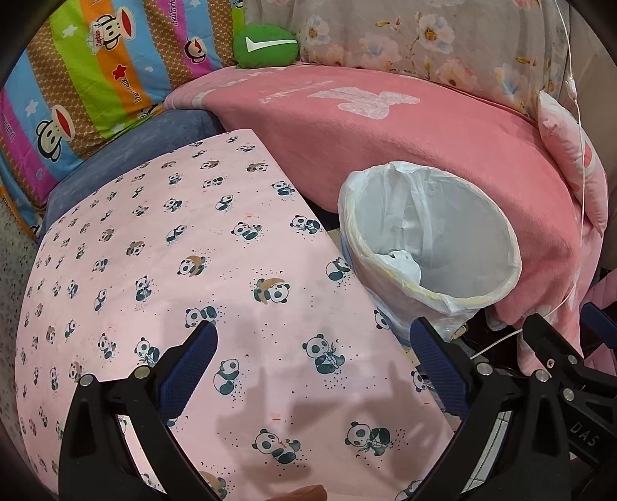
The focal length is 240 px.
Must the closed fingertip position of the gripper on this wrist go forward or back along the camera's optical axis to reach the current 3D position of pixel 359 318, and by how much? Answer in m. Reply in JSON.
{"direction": "forward", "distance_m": 0.069}

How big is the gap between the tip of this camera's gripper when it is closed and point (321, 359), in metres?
0.071

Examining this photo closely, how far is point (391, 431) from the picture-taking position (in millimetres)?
136

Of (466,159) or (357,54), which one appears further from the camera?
(357,54)

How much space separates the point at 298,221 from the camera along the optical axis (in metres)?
0.276

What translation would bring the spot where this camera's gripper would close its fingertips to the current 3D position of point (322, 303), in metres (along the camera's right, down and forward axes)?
(0.008, 0.011, 0.079)

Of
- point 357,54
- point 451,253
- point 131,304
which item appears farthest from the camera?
point 357,54

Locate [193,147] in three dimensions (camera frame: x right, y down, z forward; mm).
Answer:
(-265, -231, 437)

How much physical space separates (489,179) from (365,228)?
22.5 centimetres

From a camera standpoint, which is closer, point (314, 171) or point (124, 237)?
point (124, 237)

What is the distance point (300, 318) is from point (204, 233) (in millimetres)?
163

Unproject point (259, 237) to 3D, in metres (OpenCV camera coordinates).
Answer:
(-0.061, -0.016, 0.261)

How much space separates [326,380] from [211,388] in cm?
9.6

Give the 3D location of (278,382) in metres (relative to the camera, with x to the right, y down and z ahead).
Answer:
(-0.028, 0.103, 0.168)

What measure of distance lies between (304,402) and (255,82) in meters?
0.878

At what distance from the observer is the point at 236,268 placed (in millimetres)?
237

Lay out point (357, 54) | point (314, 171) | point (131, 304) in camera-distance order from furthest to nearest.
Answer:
1. point (357, 54)
2. point (314, 171)
3. point (131, 304)

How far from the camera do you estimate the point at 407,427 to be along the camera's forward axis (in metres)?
0.137

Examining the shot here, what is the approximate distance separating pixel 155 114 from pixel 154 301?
1042 mm

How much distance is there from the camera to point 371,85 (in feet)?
1.881

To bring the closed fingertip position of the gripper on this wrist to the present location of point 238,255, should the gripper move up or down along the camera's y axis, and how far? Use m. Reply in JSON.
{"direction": "up", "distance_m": 0.032}

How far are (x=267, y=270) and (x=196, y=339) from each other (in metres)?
0.148

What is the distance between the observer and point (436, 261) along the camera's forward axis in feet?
1.391

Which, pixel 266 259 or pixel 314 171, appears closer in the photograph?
pixel 266 259

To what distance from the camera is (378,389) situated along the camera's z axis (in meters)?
0.160

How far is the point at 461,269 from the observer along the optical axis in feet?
1.195

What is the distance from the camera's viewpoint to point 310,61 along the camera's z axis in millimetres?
944
